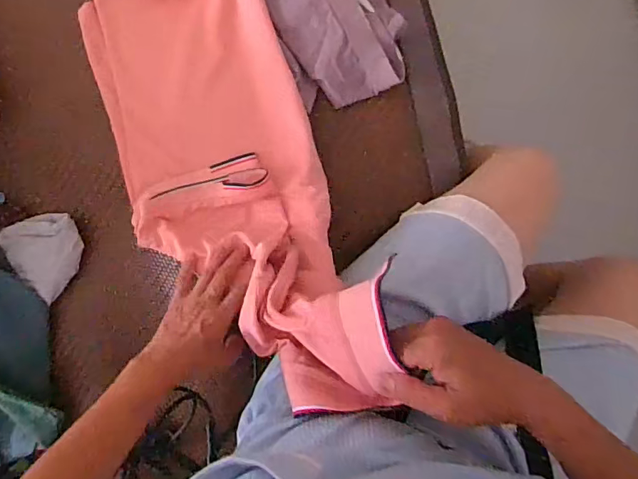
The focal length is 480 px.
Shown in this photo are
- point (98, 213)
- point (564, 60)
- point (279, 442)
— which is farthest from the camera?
point (564, 60)

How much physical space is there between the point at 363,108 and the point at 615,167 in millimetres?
956

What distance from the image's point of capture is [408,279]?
51.3 centimetres

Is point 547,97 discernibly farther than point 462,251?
Yes

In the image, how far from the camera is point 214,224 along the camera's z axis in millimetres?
558

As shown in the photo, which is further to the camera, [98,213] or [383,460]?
[98,213]

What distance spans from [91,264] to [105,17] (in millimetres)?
319

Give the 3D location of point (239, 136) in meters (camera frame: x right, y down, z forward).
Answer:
(-0.100, -0.128, 0.567)

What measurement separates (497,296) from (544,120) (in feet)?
3.721

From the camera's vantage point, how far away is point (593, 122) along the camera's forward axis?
4.296 ft

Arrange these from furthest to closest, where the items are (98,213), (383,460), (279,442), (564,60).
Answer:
(564,60), (98,213), (279,442), (383,460)

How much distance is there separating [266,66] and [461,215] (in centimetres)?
28.2

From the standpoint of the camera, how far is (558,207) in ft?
4.853

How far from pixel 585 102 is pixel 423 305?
1.115 meters

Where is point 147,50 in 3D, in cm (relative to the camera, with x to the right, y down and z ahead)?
(-22.0, -24.2, 56.5)

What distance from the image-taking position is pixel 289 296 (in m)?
0.473

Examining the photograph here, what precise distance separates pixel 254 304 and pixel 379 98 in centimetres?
29.1

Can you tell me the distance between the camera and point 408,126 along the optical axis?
0.581 meters

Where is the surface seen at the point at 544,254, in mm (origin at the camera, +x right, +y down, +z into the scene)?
(608, 33, 1423)

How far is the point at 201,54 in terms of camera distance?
56.6 cm

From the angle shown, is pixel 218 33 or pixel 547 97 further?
pixel 547 97

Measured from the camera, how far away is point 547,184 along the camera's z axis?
1.574m

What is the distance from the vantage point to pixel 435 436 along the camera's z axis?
421mm
